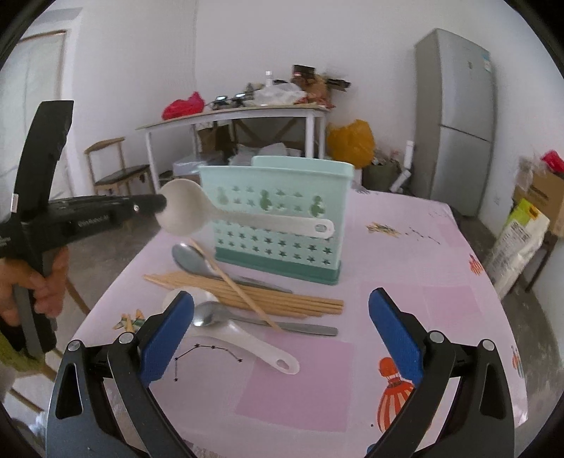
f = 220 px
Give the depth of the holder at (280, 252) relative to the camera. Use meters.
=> 0.27 m.
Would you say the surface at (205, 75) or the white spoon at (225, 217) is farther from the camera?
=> The surface at (205, 75).
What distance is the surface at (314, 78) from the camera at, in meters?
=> 1.56 m.
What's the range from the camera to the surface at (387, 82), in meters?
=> 1.52 m.
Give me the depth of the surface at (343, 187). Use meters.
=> 0.20 m.
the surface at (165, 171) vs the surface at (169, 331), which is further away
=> The surface at (165, 171).
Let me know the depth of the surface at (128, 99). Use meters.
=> 1.30 m.
